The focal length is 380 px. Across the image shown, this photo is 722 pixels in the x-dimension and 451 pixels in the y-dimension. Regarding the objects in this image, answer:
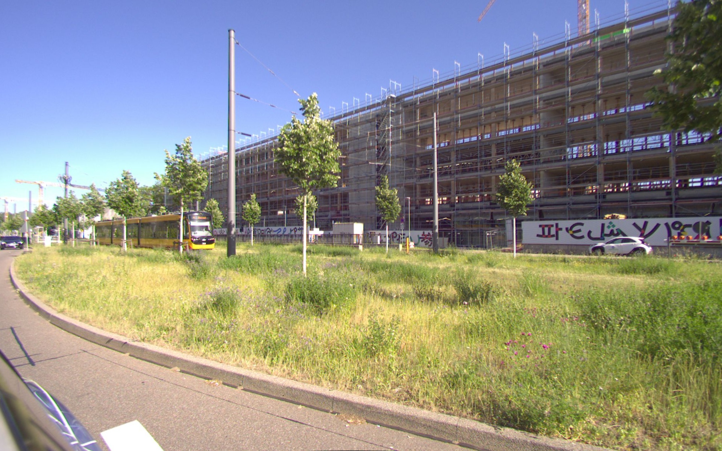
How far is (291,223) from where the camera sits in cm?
7101

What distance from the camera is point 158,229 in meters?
34.6

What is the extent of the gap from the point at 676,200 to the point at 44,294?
42.0 meters

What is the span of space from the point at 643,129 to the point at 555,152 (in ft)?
26.8

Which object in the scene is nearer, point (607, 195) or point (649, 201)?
point (649, 201)

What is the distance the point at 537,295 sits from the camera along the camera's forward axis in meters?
8.93

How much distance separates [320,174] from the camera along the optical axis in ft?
37.6

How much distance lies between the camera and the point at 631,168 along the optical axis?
35055mm

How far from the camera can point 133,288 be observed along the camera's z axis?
7.89m

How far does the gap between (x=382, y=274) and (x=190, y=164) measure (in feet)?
40.5

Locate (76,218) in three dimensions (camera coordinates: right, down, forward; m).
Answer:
(-29.82, -0.60, 40.06)

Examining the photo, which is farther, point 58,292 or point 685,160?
point 685,160

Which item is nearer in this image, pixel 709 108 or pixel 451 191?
pixel 709 108

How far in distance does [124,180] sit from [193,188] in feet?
35.5

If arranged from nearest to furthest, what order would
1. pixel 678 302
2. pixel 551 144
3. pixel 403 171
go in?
pixel 678 302 < pixel 551 144 < pixel 403 171

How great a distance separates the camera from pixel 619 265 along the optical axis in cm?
1719

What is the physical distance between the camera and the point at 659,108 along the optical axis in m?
5.23

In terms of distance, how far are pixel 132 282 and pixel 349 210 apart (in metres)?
52.3

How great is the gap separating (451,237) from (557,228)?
1603 centimetres

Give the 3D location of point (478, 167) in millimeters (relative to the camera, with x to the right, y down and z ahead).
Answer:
(15029, -6686, 45757)

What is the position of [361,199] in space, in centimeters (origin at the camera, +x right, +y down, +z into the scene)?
(98, -378, 5912)

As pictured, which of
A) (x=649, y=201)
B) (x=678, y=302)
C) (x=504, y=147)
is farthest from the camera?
(x=504, y=147)

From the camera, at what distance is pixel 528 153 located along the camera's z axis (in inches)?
1582
